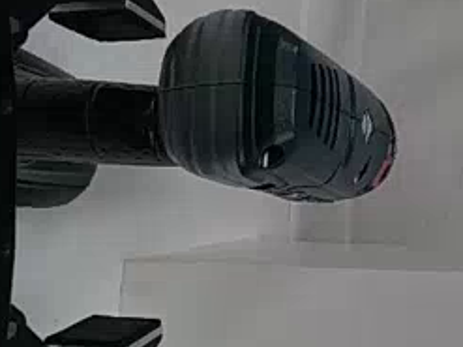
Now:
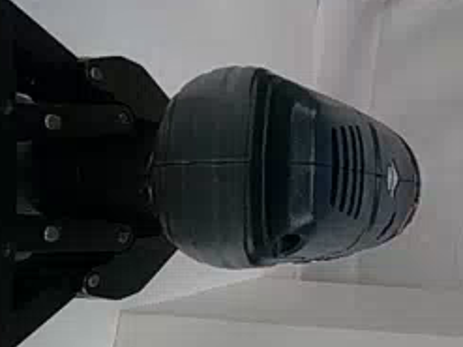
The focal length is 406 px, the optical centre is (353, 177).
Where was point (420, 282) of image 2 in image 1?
[413, 244]
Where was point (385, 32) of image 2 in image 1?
out of view
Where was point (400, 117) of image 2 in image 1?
[390, 83]
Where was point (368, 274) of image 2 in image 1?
[362, 238]
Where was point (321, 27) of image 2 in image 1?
out of view
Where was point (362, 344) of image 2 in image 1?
[356, 280]
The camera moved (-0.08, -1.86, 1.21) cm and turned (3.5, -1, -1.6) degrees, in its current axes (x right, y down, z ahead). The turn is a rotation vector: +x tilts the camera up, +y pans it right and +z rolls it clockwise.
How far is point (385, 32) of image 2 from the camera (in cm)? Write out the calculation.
In image 1: out of view, so can't triangulate
Depth by eye: about 91.5 cm
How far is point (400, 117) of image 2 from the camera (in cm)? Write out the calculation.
In image 1: (390, 83)
Lens distortion: small
Corrected for the turn = (390, 83) rotated by (-3.5, 1, 1.6) degrees = (399, 110)
Disparity in y = 110 - 117 = -7 px, too small to triangulate
Depth by eye: about 87.2 cm
